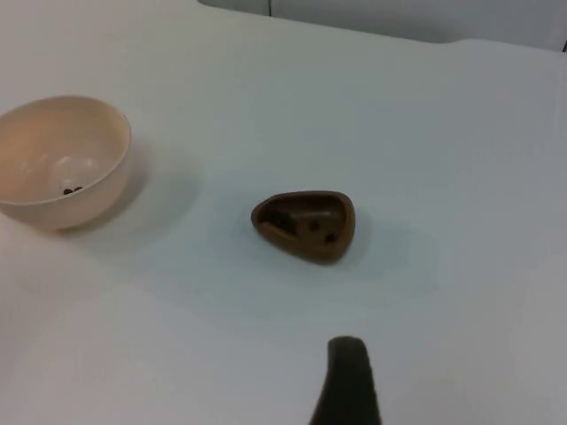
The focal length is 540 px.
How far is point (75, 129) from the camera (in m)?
0.55
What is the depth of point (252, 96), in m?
0.64
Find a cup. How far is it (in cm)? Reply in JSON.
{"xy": [304, 224], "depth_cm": 48.7}
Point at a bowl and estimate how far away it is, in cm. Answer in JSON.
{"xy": [61, 160], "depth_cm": 55.7}
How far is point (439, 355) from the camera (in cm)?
41.7
